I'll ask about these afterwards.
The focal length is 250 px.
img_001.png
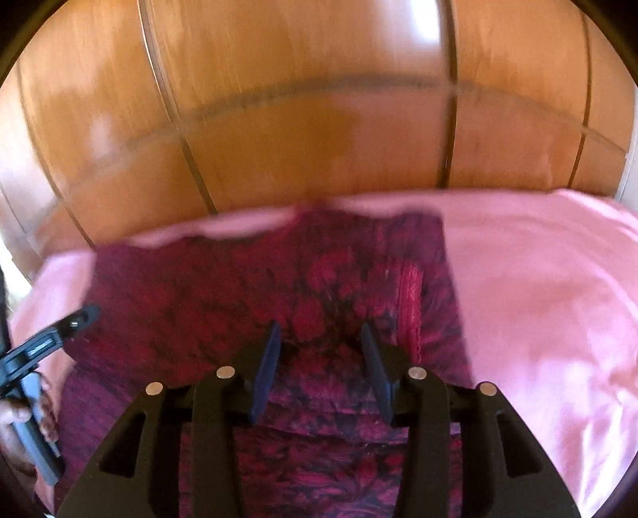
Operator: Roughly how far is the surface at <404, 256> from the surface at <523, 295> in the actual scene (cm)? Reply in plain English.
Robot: ~13.8 cm
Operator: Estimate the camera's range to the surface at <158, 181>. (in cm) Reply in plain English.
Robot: Close to 31.5 cm.
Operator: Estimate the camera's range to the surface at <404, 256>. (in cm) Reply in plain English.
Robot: I'd say 18.3 cm.
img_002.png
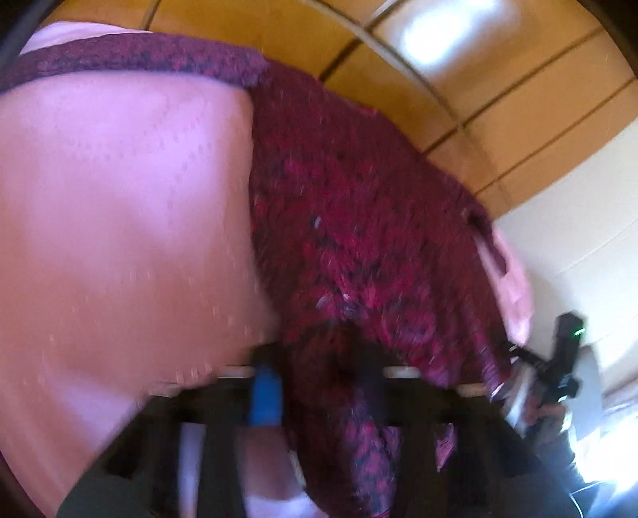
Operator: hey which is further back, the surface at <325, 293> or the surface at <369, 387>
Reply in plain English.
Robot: I think the surface at <325, 293>.
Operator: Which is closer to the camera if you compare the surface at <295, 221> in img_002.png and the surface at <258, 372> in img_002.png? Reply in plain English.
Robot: The surface at <258, 372> in img_002.png is in front.
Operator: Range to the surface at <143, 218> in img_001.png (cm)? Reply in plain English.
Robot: The surface at <143, 218> in img_001.png sits about 36.4 cm away.
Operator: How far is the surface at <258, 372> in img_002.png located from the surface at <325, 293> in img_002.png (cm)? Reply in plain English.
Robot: It's about 5.0 cm.
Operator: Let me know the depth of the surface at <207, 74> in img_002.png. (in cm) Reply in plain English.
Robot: That's 17.4 cm.
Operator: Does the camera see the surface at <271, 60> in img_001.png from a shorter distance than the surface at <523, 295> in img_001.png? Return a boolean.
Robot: False
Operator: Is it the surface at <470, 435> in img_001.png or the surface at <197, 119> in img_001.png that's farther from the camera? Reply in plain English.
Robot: The surface at <197, 119> in img_001.png is further away.
